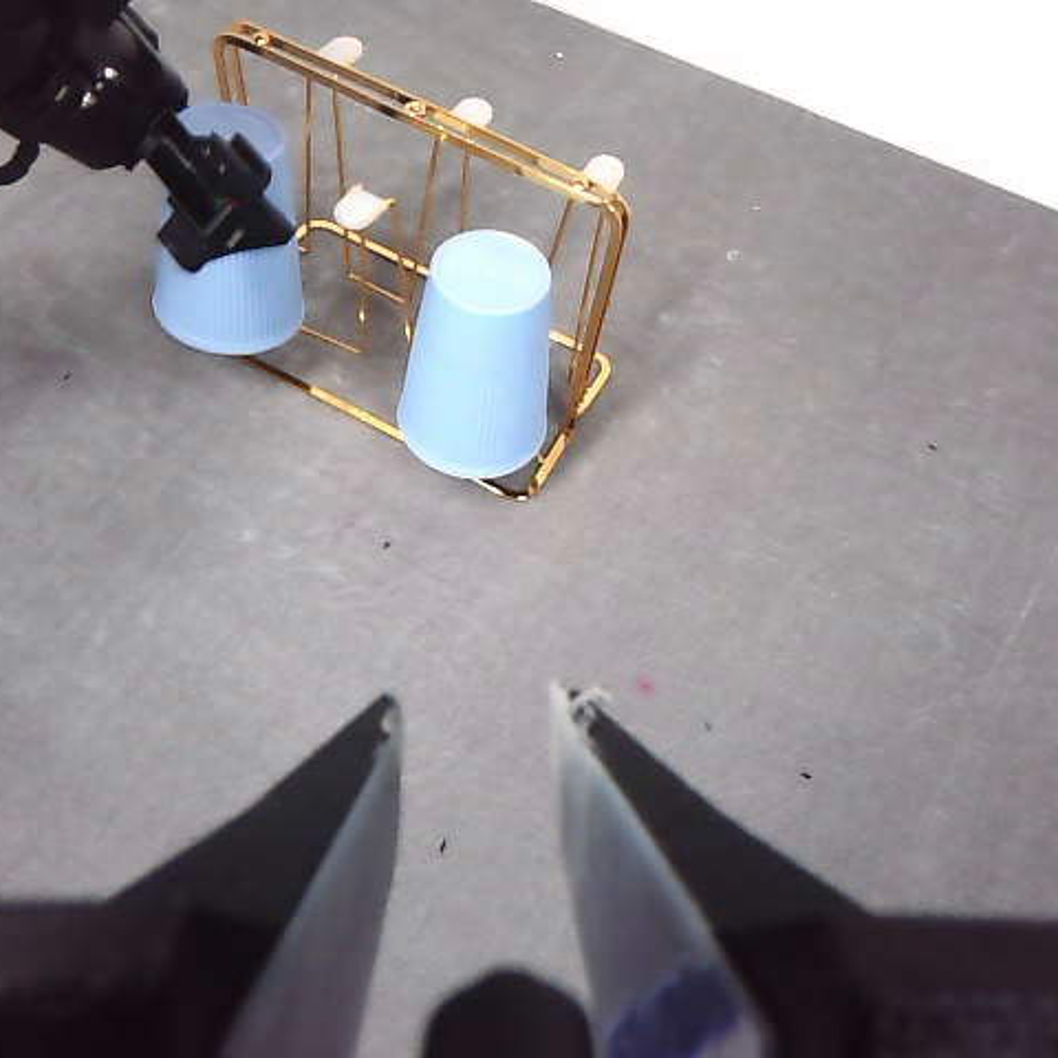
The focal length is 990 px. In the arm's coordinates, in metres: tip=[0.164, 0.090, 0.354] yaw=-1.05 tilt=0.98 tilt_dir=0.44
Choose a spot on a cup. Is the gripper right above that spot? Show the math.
Cup: at (470, 417)
Where the gripper would land: (377, 1053)
Error right in the image ≈ 0.021 m
Error up in the image ≈ 0.267 m
Image right, in the arm's axes = (cos(yaw), sin(yaw)) = (cos(-1.05), sin(-1.05)) = (0.498, -0.867)
Image up, in the arm's axes = (-sin(yaw), cos(yaw)) = (0.867, 0.498)
Move = error right * image right + error up * image up = 0.021 * (0.498, -0.867) + 0.267 * (0.867, 0.498) = (0.242, 0.115) m
Target = tip + move = (0.164, 0.090) + (0.242, 0.115) = (0.406, 0.205) m
Distance to move = sqrt(0.242^2 + 0.115^2) = 0.268 m
Lined up (within 0.02 m)? 0.268 >= 0.02, so no
